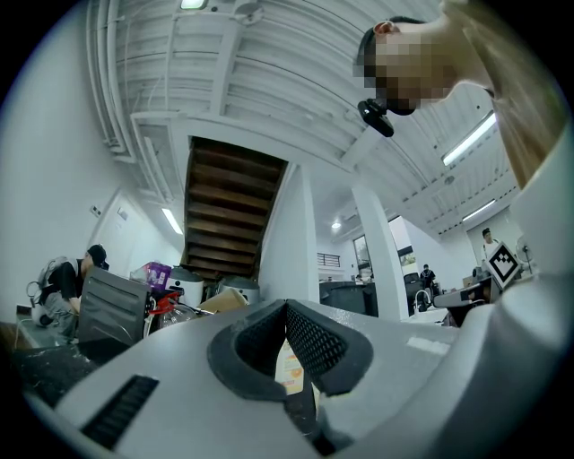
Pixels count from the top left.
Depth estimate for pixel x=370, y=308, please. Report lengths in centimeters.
Pixel x=370, y=308 lies at roughly 132 centimeters from the camera.
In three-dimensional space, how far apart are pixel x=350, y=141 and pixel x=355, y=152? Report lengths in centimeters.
Taking depth into account, pixel x=350, y=141 and pixel x=355, y=152 are 18 centimeters apart.
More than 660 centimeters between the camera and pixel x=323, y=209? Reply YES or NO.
NO.
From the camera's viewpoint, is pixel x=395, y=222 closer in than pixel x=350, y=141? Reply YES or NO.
NO.
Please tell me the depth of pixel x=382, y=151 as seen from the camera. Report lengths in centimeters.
Pixel x=382, y=151 appears at a camera distance of 157 centimeters.
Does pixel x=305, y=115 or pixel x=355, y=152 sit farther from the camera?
Of pixel x=305, y=115 and pixel x=355, y=152, the camera is farther from pixel x=355, y=152.
